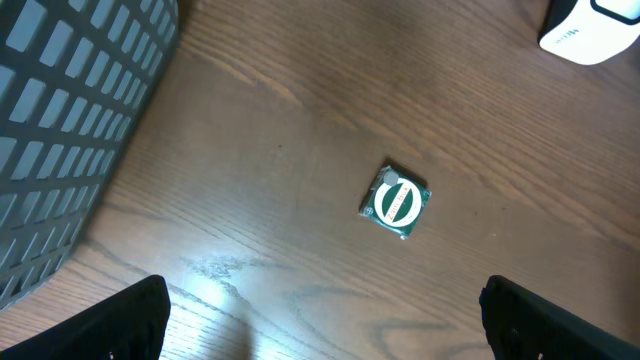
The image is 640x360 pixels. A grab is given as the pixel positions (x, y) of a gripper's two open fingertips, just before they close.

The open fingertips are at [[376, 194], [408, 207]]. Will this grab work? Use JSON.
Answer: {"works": false, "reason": "too_narrow"}

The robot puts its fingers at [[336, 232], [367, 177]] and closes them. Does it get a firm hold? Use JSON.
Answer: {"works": false, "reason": "slips"}

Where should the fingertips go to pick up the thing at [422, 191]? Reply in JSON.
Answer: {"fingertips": [[362, 184], [421, 219]]}

